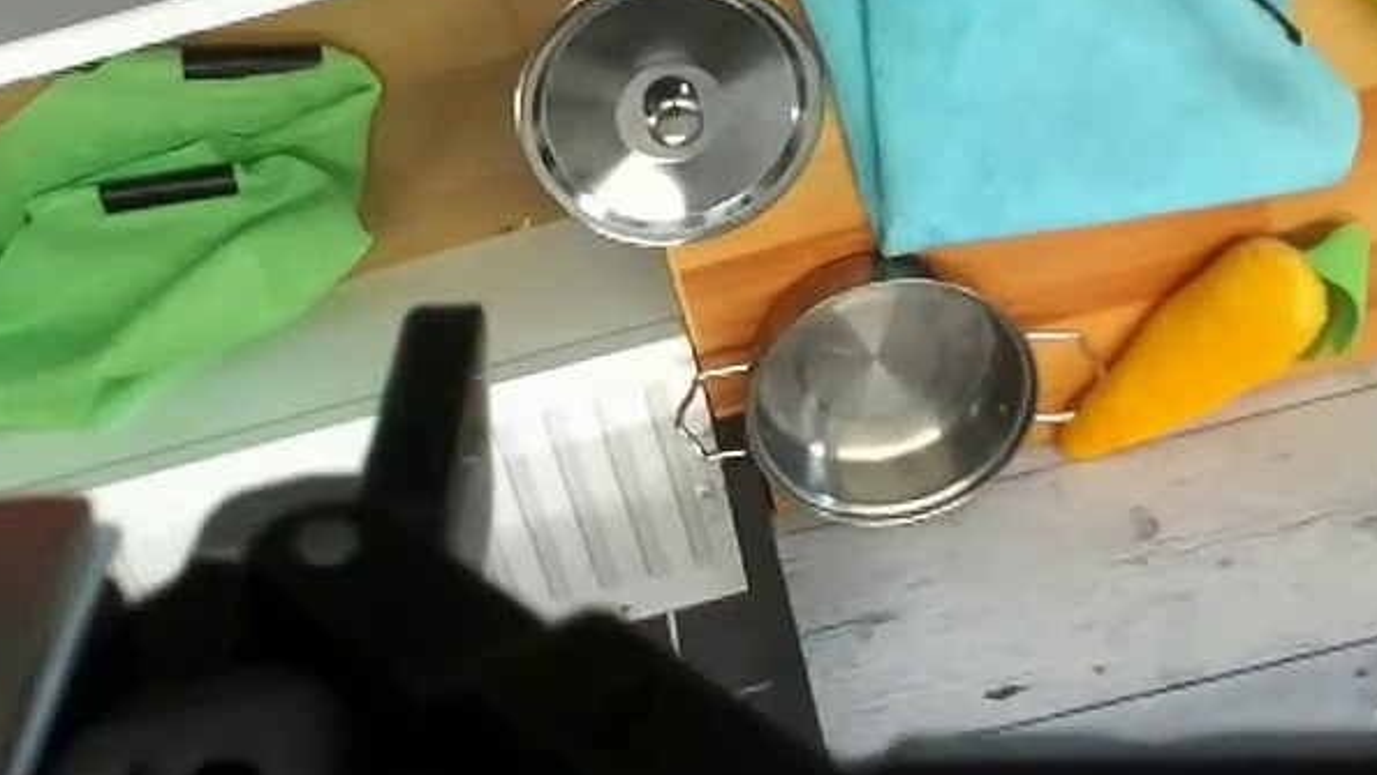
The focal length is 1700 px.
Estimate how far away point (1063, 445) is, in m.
0.62
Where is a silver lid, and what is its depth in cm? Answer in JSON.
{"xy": [672, 75], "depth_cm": 54.2}
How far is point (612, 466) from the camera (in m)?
0.64
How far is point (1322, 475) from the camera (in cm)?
59.5
